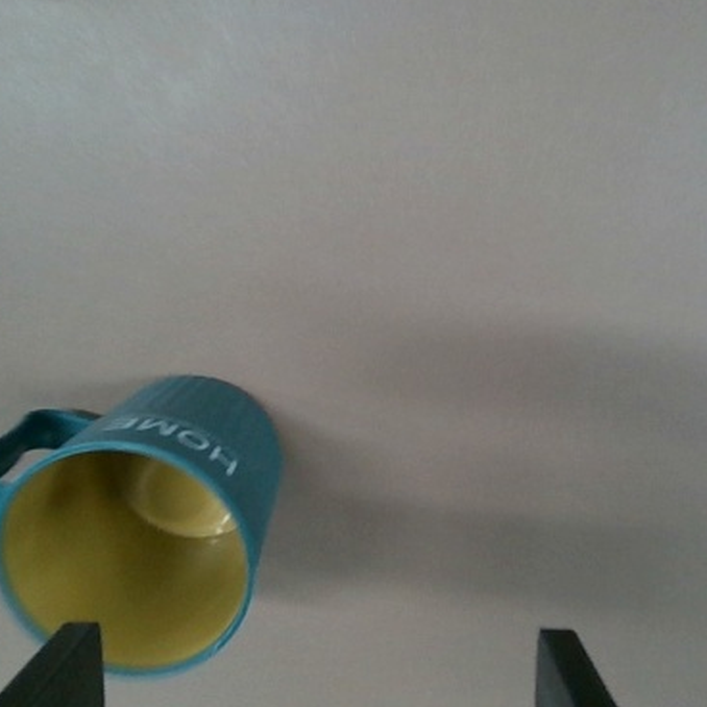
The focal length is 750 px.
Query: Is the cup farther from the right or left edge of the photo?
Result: right
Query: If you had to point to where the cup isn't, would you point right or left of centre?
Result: right
